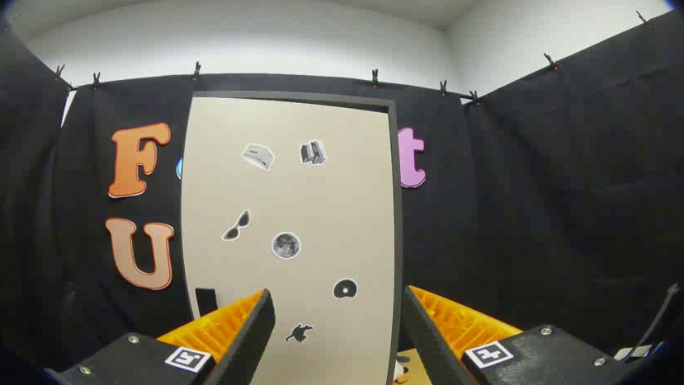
Question: From the camera's point of view, which is nearer: the spot at pixel column 232, row 273 or the spot at pixel column 474, row 133? Format: JSON
Answer: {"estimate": "spot at pixel column 232, row 273"}

Question: Looking at this photo, what's the depth of the spot at pixel column 419, row 99 (cm)? Format: JSON
Answer: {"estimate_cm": 113.4}

Question: Please report the distance between the lens and the spot at pixel column 490, row 22. Answer in cm. Format: JSON
Answer: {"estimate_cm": 132.1}

